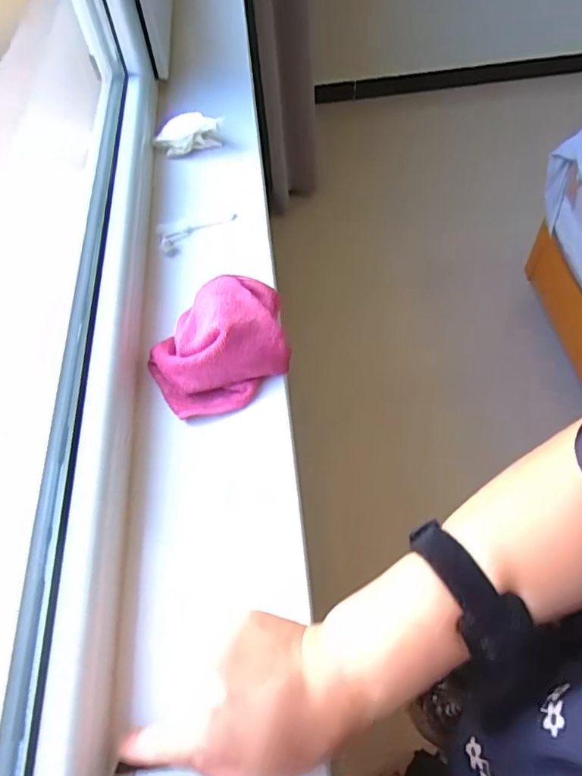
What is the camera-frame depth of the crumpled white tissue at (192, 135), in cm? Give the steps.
Edge pixels: (153, 142), (222, 123)
Actual size across the line of sight ≈ 8.2 cm
Size in the image = √((222 − 153)² + (142 − 123)²) = 72 px
Focal length ≈ 530 px
Distance from the camera = focal length × actual size ÷ size in the image = 530 × 8.2 ÷ 72 = 60.4 cm
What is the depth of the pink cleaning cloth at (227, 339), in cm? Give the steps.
Edge pixels: (218, 276), (218, 415)
Actual size across the line of sight ≈ 11.6 cm
Size in the image = 415 − 276 = 139 px
Distance from the camera = focal length × actual size ÷ size in the image = 530 × 11.6 ÷ 139 = 44.2 cm
